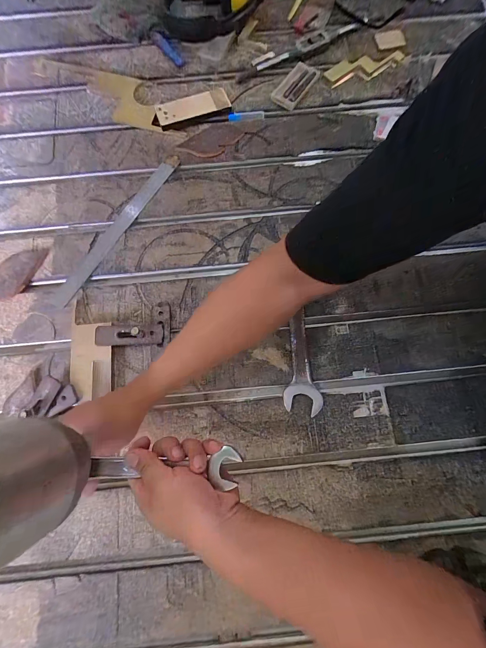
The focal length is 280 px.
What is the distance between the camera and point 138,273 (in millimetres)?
465

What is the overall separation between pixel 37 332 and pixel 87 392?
13.5 cm

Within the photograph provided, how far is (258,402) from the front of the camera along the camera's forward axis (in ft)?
1.374

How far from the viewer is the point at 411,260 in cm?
43.6

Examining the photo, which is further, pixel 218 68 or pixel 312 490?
pixel 218 68

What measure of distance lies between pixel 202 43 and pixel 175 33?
5.0 centimetres

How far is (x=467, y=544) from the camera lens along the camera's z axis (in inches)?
14.69

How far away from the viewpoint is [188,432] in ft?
1.333

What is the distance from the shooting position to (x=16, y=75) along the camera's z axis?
0.539 metres

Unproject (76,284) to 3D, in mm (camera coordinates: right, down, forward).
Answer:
(-271, -64, 460)

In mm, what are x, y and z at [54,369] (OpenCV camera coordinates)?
(-284, 69, 426)

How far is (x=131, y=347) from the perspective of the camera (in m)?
0.431

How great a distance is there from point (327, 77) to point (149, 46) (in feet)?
1.138

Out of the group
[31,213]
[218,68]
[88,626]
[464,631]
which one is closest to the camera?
[464,631]

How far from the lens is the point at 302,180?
49.5cm

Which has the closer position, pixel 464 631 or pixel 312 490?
pixel 464 631

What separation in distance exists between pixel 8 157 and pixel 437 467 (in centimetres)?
85.8

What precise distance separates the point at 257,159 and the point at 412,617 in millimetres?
600

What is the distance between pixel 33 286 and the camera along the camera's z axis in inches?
18.04

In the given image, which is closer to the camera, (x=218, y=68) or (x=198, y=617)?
(x=198, y=617)

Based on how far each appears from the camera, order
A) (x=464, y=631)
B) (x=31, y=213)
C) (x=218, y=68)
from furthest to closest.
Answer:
1. (x=218, y=68)
2. (x=31, y=213)
3. (x=464, y=631)

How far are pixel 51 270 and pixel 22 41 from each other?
0.517m

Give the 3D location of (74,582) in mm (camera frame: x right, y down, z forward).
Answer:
(-220, 337, 369)
